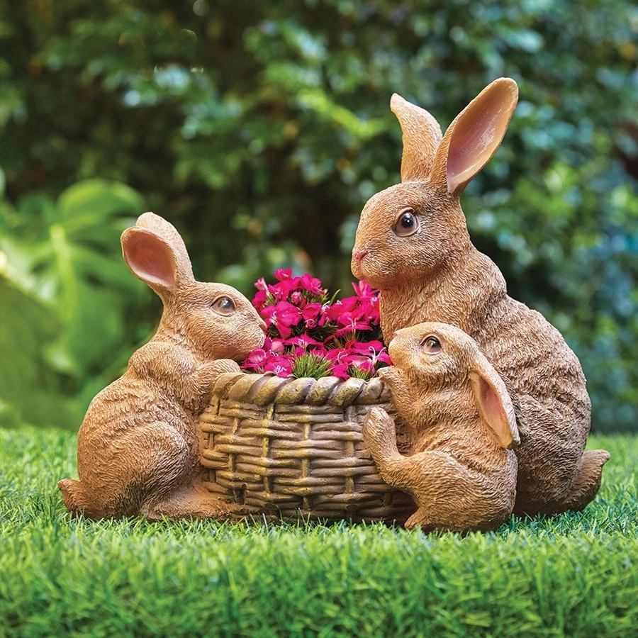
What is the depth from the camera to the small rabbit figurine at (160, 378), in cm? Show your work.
Opposite edges: (166, 219), (91, 519)
Real span parallel to the image plane ~ 20.2 cm
Apparent span = sqrt((166 - 91)**2 + (519 - 219)**2) = 309 px
Focal length ~ 2090 px
Depth = focal length * real span / apparent span = 2090 * 20.2 / 309 = 136.6 cm
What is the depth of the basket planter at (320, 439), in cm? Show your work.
Opposite edges: (209, 489), (410, 496)
Real span parallel to the image plane ~ 12.8 cm
Apparent span = sqrt((410 - 209)**2 + (496 - 489)**2) = 201 px
Depth = focal length * real span / apparent span = 2090 * 12.8 / 201 = 133.1 cm
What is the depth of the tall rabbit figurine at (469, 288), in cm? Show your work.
Opposite edges: (414, 104), (519, 516)
Real span parallel to the image plane ~ 27.7 cm
Apparent span = sqrt((519 - 414)**2 + (516 - 104)**2) = 425 px
Depth = focal length * real span / apparent span = 2090 * 27.7 / 425 = 136.2 cm
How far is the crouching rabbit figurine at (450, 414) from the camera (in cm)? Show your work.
Opposite edges: (439, 322), (439, 530)
Real span parallel to the image plane ~ 13.1 cm
Apparent span = 530 - 322 = 208 px
Depth = focal length * real span / apparent span = 2090 * 13.1 / 208 = 131.6 cm
